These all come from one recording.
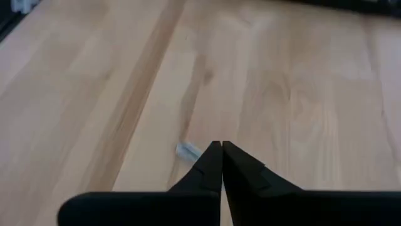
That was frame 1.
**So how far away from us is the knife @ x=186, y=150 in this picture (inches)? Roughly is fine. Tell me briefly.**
Roughly 7 in from the viewpoint.

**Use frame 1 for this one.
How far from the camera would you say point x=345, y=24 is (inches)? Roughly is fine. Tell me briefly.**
Roughly 11 in.

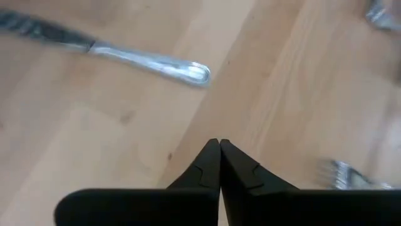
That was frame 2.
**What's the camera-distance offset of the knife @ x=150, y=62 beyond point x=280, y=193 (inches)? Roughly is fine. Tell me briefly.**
5 in, approximately.

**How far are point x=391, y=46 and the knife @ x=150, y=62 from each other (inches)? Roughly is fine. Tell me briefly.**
About 11 in, straight-line.

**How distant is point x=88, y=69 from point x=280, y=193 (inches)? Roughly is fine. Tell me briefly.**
Around 7 in, point to point.

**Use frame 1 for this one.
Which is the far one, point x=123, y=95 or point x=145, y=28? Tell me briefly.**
Point x=145, y=28, I'd say.

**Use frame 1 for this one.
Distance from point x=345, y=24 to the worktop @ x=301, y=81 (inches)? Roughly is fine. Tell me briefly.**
approx 5 in

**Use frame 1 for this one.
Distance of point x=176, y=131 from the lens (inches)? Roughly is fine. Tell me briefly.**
Somewhere near 7 in.

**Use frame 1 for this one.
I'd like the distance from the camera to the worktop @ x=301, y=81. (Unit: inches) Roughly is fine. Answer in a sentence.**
It's 9 in away.

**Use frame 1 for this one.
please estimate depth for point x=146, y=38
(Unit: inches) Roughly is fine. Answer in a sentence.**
It's about 10 in away.

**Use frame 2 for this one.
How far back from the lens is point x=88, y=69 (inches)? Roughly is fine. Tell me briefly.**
Looks like 7 in.

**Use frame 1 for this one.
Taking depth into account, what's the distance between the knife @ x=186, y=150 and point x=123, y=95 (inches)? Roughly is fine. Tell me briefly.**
About 3 in apart.

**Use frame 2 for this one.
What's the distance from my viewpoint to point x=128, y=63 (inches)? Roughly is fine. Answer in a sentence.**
Point x=128, y=63 sits about 7 in away.

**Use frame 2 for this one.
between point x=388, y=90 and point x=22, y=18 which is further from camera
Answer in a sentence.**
The farther one is point x=388, y=90.

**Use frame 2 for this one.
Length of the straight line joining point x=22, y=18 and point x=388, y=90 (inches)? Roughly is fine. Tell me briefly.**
Looks like 14 in.

